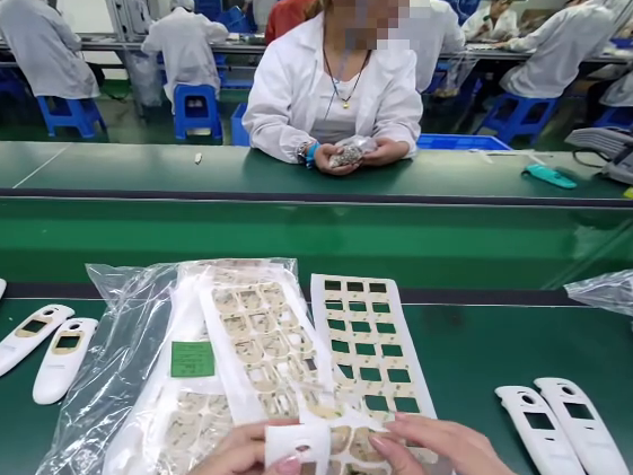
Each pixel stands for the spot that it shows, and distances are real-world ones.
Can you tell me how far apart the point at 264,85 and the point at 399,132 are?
0.374 metres

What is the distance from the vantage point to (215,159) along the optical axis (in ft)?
3.506

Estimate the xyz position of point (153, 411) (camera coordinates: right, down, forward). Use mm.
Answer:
(-152, 215, 276)

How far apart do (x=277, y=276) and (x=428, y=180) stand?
66.5 centimetres

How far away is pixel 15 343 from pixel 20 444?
0.147m

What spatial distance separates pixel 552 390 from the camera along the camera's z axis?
1.272 ft

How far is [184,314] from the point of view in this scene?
0.382m

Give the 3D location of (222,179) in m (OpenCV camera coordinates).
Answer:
(-0.281, -0.222, 1.075)

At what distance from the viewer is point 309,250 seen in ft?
4.354

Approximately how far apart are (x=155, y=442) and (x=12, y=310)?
0.313m

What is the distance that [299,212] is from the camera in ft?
4.164

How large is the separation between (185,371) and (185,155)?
90.0 cm

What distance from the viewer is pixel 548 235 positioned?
1641mm

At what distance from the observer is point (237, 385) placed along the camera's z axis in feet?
1.024

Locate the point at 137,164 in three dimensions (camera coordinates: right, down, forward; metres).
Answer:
(-0.507, -0.273, 1.006)

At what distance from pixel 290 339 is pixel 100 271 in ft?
0.842

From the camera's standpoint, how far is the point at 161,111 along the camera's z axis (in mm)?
3593

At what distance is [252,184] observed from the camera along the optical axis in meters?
1.071
